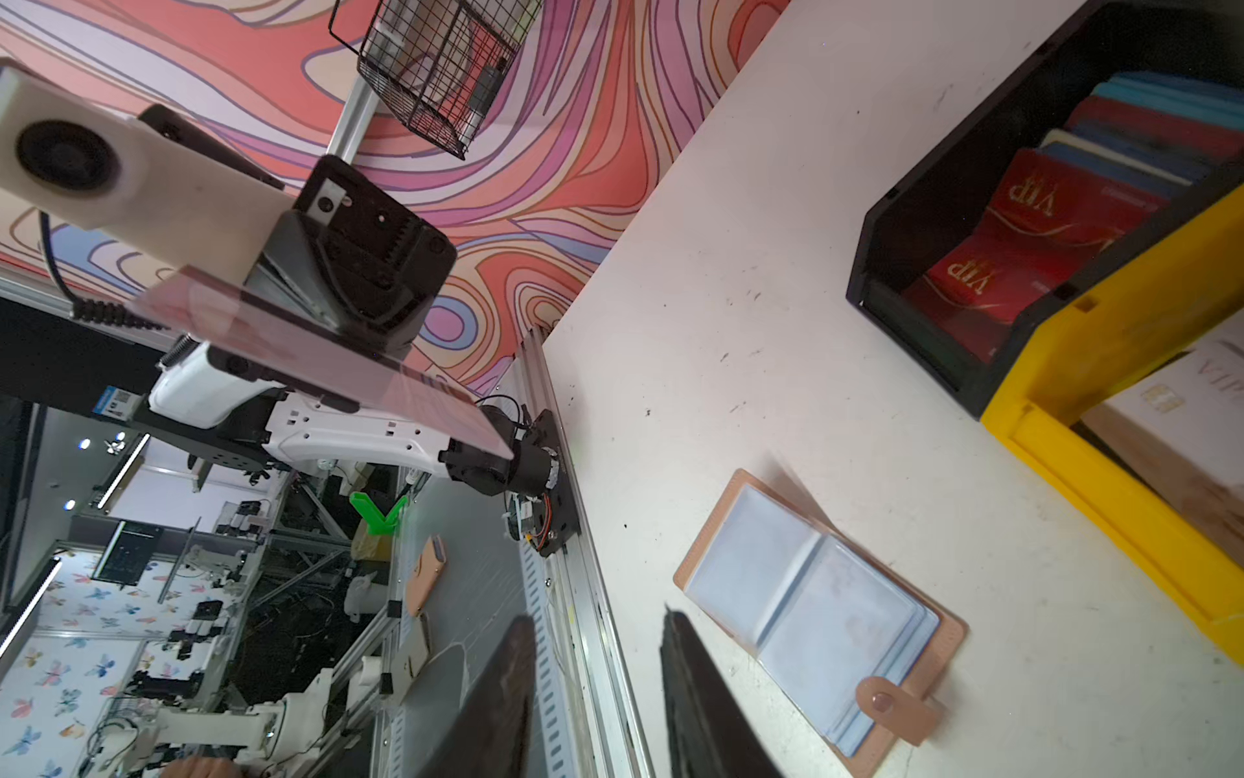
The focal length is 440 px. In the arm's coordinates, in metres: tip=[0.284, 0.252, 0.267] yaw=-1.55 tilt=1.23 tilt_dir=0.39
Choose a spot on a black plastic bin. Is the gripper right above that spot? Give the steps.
Black plastic bin: pixel (939, 185)
Going straight down, the gripper lands at: (929, 687)
Offset right in the picture ≈ 0.114 m
Offset up in the picture ≈ 0.249 m
Picture right, in the arm's axes = (cos(yaw), sin(yaw)) = (cos(-1.55), sin(-1.55)) = (0.021, -1.000)
Picture up, in the arm's axes = (-sin(yaw), cos(yaw)) = (1.000, 0.021)
Move = offset right × picture right + offset up × picture up = 0.114 × (0.021, -1.000) + 0.249 × (1.000, 0.021) = (0.251, -0.109) m
Goal = tip + move = (0.284, 0.252) + (0.251, -0.109) = (0.535, 0.143) m
Distance to move = √(0.251² + (-0.109)²) = 0.274 m
Lined up (within 0.02 m)? 0.274 ≥ 0.02, so no
